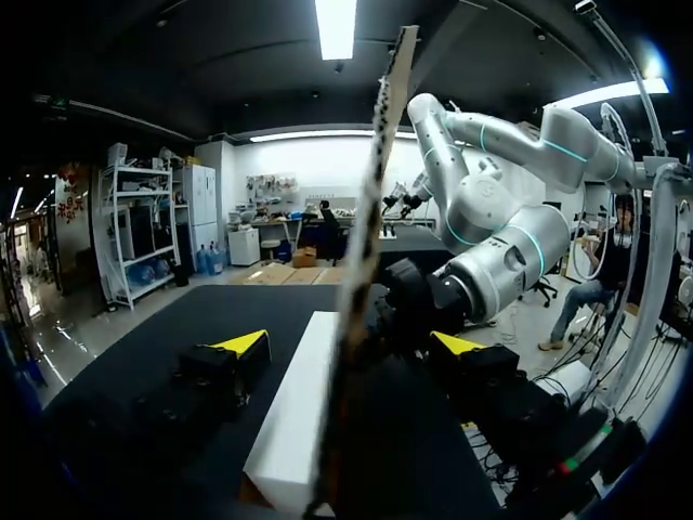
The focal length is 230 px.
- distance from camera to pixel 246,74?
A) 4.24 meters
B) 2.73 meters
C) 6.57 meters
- B
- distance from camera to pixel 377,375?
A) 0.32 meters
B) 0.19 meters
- A
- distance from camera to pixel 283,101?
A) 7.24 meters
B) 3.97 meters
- B
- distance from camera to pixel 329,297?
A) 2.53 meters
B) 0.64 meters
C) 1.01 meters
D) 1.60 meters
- B
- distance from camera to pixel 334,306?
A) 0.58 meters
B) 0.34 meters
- A
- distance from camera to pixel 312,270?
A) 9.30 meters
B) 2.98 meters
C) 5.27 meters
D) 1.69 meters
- D
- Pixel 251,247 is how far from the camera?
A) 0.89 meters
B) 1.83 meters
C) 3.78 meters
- C
